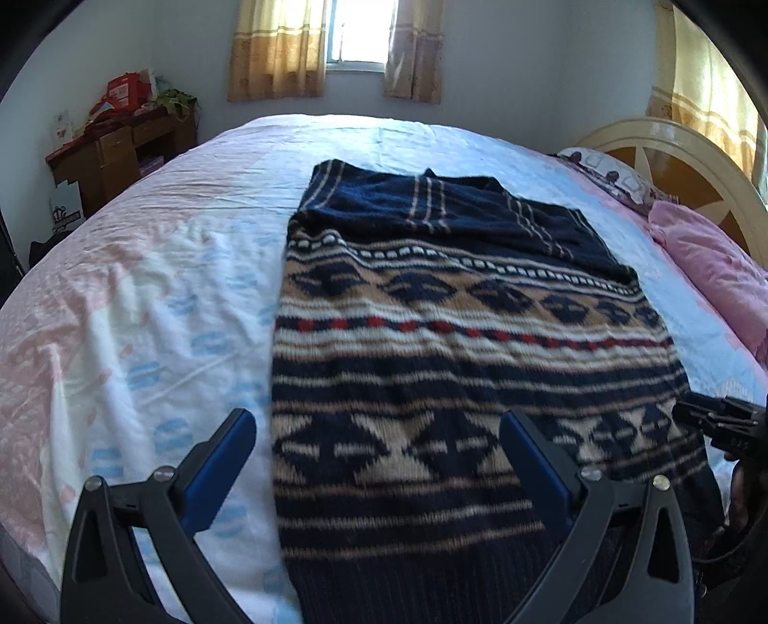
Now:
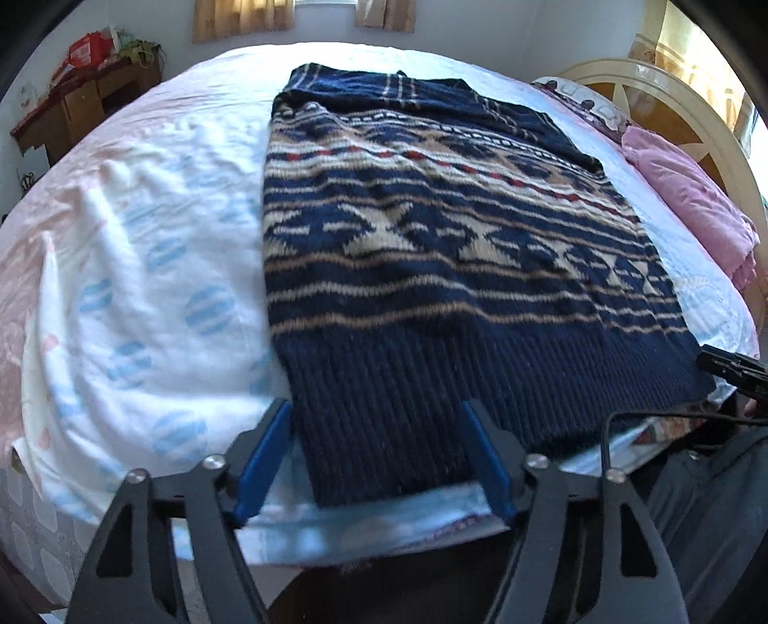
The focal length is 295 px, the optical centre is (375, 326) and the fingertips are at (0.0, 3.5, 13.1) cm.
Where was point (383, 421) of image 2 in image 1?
out of view
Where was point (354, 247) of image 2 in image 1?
[366, 476]
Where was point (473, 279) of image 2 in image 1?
[487, 494]
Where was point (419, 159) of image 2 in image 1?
[447, 332]
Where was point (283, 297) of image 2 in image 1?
[293, 525]
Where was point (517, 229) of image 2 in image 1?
[545, 417]
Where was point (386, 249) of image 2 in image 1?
[399, 482]
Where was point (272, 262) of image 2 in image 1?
[281, 486]
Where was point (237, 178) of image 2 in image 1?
[244, 347]
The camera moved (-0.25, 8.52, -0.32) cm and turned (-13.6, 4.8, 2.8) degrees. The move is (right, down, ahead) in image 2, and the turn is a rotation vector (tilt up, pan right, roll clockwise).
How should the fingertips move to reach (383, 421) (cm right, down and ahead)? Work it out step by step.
Match in image 1: out of view, so can't triangulate
Depth ≈ 11.2 cm
Right of the camera = (x - centre x) × depth / focal length = (383 - 375) × 11.2 / 295 = 0.3 cm
Down from the camera = (y - centre y) × depth / focal length = (421 - 326) × 11.2 / 295 = 3.6 cm
Offset = (right, down, depth) - fingertips = (0.3, 3.6, 11.2) - (0.0, 3.5, 13.1) = (0.3, 0.1, -1.9) cm
Between the fingers? yes
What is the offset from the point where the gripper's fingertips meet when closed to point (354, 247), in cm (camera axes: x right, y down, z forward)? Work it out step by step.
Match in image 1: (366, 476)
Lens distortion: too large to triangulate
Depth ≈ 15.5 cm
Right of the camera = (x - centre x) × depth / focal length = (354 - 375) × 15.5 / 295 = -1.1 cm
Down from the camera = (y - centre y) × depth / focal length = (247 - 326) × 15.5 / 295 = -4.2 cm
Offset = (right, down, depth) - fingertips = (-1.1, -4.2, 15.5) - (0.0, 3.5, 13.1) = (-1.1, -7.7, 2.4) cm
Between the fingers? no
